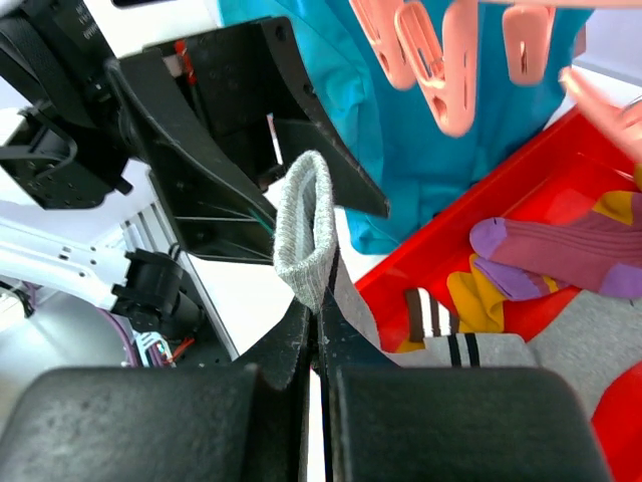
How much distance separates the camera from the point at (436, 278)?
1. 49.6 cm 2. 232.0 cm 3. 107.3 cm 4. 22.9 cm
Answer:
1. 49.6 cm
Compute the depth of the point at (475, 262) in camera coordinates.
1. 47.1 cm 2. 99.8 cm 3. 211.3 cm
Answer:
1. 47.1 cm
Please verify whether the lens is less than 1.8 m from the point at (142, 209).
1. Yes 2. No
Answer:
1. Yes
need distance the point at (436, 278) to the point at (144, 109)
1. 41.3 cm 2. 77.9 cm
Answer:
1. 41.3 cm
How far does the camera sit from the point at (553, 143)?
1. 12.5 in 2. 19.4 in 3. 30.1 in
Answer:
2. 19.4 in
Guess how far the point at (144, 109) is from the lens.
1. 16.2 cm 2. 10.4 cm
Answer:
1. 16.2 cm
